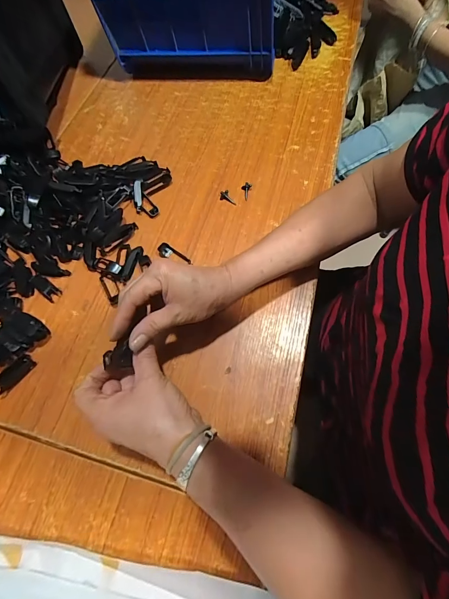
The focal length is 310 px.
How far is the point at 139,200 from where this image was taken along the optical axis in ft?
1.533

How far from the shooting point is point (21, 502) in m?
0.377

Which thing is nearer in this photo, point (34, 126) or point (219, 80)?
point (34, 126)

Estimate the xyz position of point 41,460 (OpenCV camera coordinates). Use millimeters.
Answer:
(-196, 167, 387)

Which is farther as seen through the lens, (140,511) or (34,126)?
(34,126)

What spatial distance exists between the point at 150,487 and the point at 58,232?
35.4cm

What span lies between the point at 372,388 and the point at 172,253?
0.299m

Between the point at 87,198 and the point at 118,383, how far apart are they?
0.286 metres

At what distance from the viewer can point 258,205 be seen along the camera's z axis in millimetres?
449

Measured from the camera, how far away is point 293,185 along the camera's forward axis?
451 millimetres

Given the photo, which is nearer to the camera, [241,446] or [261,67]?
[241,446]

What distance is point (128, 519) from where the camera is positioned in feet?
1.180

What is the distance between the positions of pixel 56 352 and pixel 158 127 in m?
0.402

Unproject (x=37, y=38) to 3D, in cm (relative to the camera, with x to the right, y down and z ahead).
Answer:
(-32.1, -45.2, 48.5)

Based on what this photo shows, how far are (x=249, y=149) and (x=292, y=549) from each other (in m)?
0.492

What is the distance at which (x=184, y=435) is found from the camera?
29.1cm

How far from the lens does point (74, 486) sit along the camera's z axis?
376 mm

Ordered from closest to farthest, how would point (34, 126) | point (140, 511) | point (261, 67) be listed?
1. point (140, 511)
2. point (34, 126)
3. point (261, 67)

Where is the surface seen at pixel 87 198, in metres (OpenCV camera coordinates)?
(-0.209, -0.162, 0.469)

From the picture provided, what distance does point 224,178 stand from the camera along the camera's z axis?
1.550ft

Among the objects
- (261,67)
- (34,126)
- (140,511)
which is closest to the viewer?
(140,511)

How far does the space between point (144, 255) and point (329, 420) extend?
340 mm

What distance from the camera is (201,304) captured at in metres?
0.323
